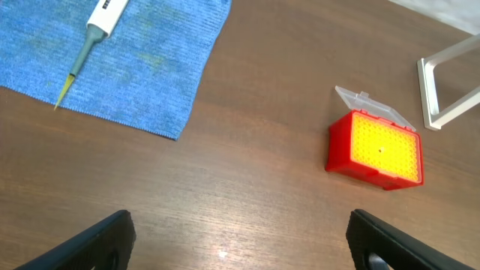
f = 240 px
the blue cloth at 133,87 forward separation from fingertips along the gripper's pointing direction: 257 mm
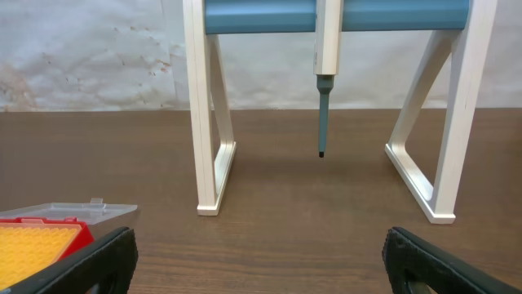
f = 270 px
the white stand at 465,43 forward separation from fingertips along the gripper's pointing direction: 202 mm
